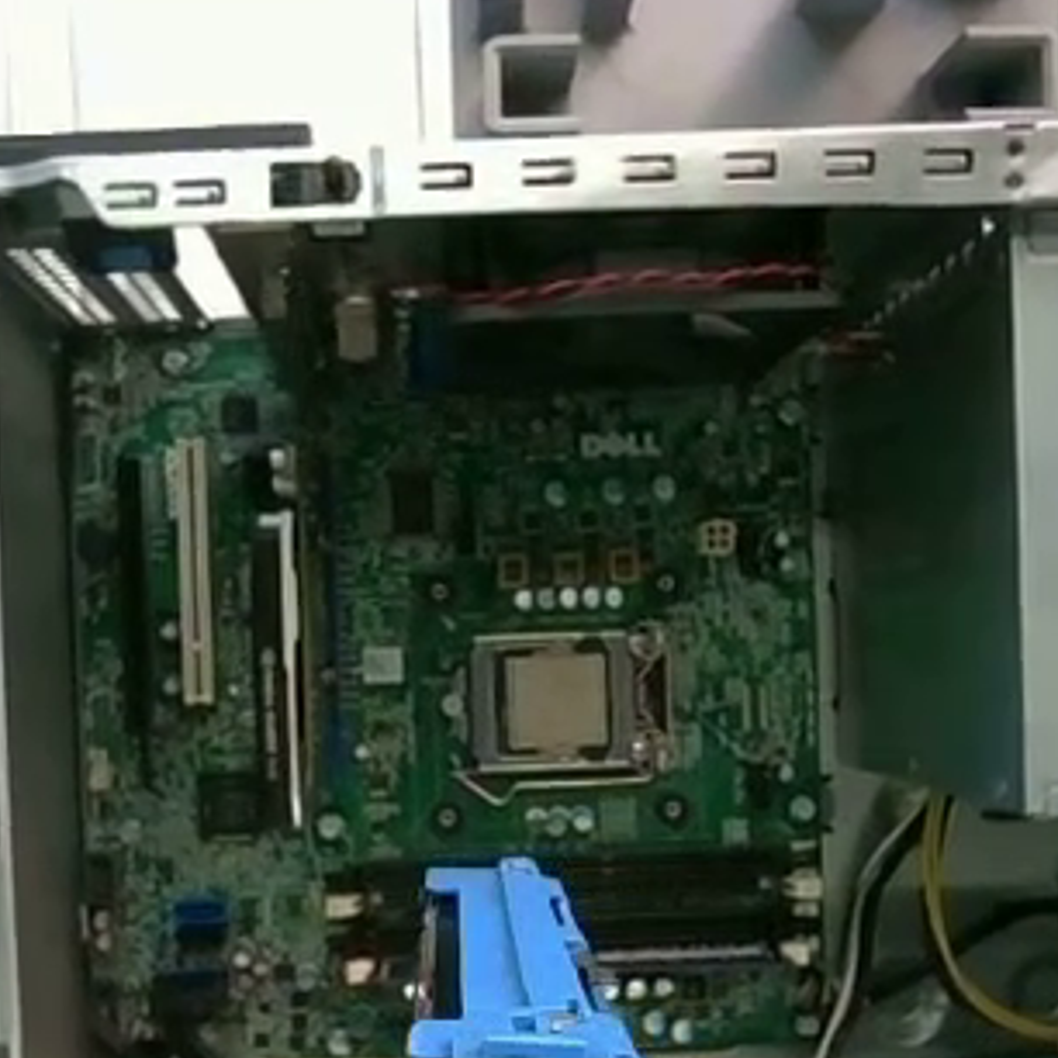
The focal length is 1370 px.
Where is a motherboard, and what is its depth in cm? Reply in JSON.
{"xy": [406, 624], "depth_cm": 45.1}
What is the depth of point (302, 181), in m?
0.296
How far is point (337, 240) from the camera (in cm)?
31.5
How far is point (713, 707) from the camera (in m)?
0.453
